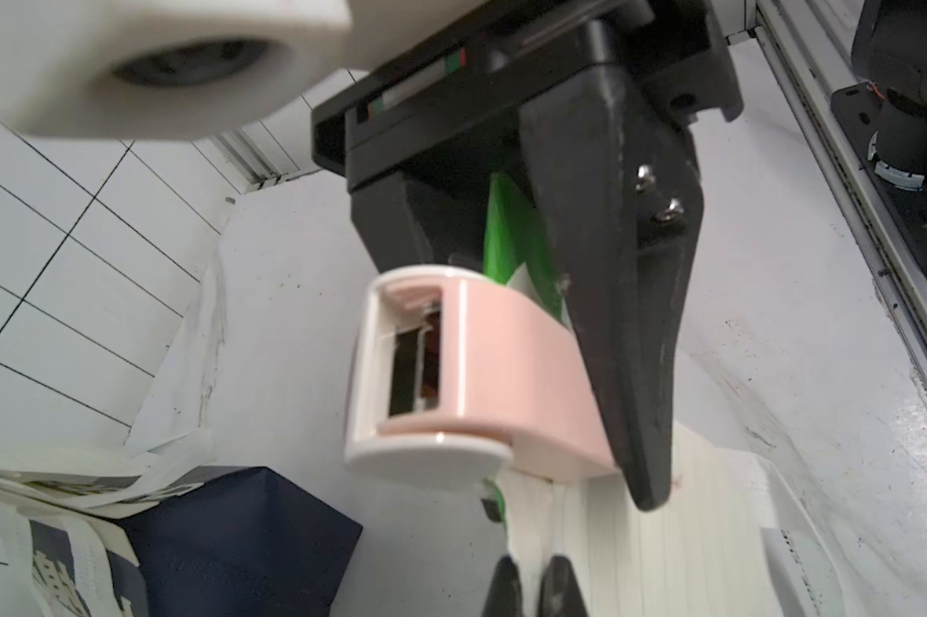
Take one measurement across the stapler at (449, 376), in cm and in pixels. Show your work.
Real span: about 4.5 cm
Endpoints: (353, 371), (590, 384)
Apparent span = sqrt((590 - 353)^2 + (384 - 371)^2) = 237 px
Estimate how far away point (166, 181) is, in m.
0.656
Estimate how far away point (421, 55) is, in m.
0.122
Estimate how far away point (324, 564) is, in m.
0.357
